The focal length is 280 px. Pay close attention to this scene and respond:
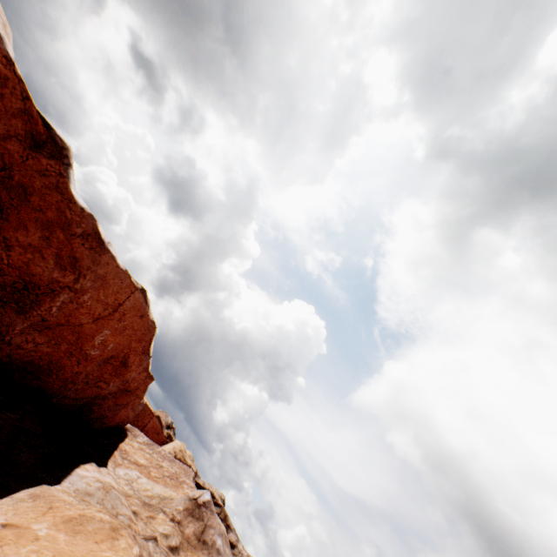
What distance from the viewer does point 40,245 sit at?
43.9 ft

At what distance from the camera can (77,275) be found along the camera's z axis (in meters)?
14.5

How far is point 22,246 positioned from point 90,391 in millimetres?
13638

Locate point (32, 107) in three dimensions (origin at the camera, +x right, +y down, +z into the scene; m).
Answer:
(-10.55, -7.34, 11.95)

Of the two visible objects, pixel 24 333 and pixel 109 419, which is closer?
pixel 24 333

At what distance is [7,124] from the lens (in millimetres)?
12008

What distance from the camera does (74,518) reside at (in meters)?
10.2

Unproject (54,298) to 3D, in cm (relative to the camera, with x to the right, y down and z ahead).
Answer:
(-1167, 106, 1450)

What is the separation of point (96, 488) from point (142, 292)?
35.5ft

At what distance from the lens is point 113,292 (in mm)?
16500

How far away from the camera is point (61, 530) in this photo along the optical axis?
942 cm

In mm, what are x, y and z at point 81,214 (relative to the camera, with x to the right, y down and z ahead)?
(-9694, -3146, 13695)

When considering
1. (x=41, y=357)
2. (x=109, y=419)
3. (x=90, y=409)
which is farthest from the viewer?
(x=109, y=419)

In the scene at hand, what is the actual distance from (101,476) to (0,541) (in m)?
9.65

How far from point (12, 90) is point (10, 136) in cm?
182

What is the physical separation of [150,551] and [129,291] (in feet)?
41.4

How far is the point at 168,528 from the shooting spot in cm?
1739

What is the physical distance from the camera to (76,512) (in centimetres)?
1054

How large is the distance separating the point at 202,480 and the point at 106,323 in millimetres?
47736

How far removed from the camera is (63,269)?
14.0 m

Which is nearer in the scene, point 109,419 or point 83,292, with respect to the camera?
point 83,292

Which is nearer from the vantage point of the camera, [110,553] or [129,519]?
[110,553]

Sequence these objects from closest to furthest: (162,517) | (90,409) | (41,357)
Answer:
1. (41,357)
2. (162,517)
3. (90,409)
